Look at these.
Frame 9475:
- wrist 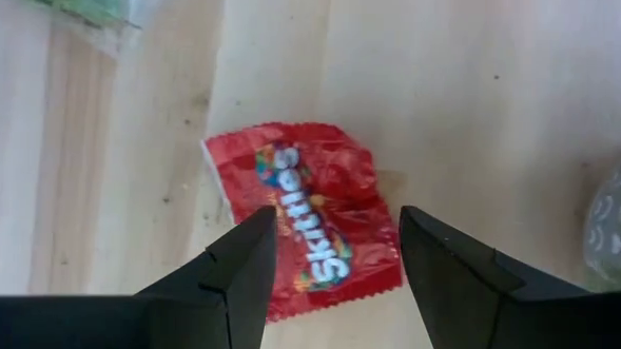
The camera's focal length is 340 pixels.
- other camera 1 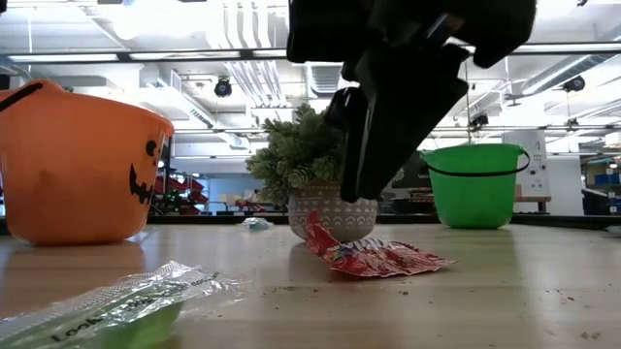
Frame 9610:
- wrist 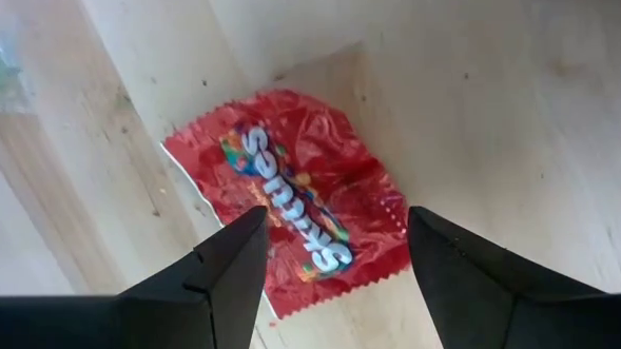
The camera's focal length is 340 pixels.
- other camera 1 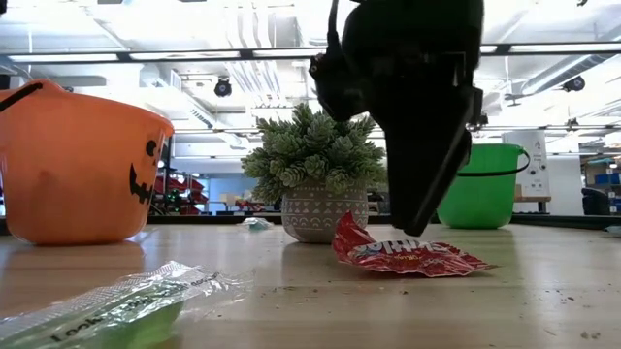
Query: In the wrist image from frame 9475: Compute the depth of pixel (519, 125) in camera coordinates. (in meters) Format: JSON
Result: {"answer_m": 0.143}
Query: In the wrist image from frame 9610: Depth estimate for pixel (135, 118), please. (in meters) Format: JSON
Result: {"answer_m": 0.134}
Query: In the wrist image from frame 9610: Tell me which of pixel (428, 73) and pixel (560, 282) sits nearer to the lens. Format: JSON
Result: {"answer": "pixel (560, 282)"}
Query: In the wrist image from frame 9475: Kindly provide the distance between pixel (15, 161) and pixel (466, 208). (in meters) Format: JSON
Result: {"answer_m": 0.198}
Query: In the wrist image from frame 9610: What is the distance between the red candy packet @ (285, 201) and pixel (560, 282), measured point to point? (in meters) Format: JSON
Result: {"answer_m": 0.080}
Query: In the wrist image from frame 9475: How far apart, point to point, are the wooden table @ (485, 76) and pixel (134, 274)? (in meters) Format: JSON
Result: {"answer_m": 0.174}
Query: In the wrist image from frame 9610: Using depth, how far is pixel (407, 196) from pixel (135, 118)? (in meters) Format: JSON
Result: {"answer_m": 0.108}
